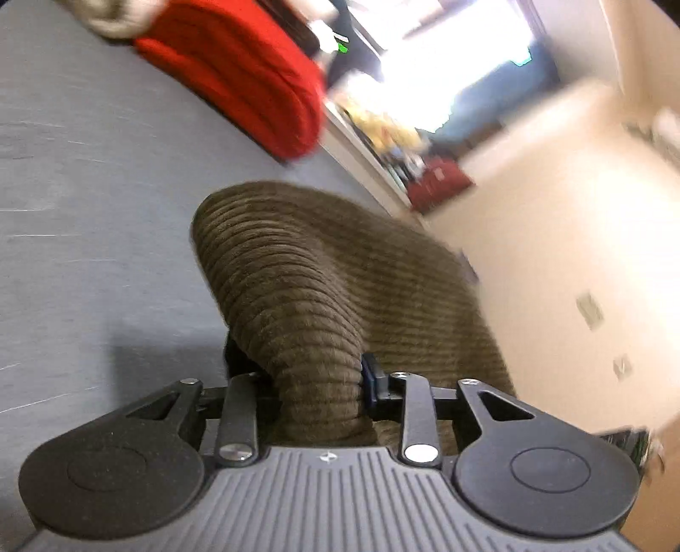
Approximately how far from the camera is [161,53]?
0.525 meters

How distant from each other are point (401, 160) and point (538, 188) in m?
0.883

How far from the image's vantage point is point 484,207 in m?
1.758

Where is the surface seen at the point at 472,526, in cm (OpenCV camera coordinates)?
(2.4, 4.2, 3.9)

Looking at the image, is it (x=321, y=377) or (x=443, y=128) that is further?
(x=443, y=128)

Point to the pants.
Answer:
[323,276]

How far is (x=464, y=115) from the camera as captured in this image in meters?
1.831

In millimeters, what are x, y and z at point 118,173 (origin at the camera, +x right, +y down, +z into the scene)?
(-277, -143, 331)

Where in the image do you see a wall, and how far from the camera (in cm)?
(574, 212), 139.3 cm

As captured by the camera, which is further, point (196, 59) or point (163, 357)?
point (196, 59)

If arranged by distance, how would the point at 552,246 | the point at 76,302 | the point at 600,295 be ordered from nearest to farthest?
the point at 76,302 < the point at 600,295 < the point at 552,246

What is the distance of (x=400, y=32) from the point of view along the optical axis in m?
1.733

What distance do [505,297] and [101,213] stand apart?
5.576 ft

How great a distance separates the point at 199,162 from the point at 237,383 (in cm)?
52.6

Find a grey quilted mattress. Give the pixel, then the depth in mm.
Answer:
(85, 212), 263 mm

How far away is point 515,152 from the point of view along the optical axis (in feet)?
5.039

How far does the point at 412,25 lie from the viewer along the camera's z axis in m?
1.686

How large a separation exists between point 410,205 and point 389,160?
0.898 ft

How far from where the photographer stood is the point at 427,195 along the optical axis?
5.427 feet

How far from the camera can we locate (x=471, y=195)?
1.691 meters

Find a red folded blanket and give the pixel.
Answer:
[238, 72]
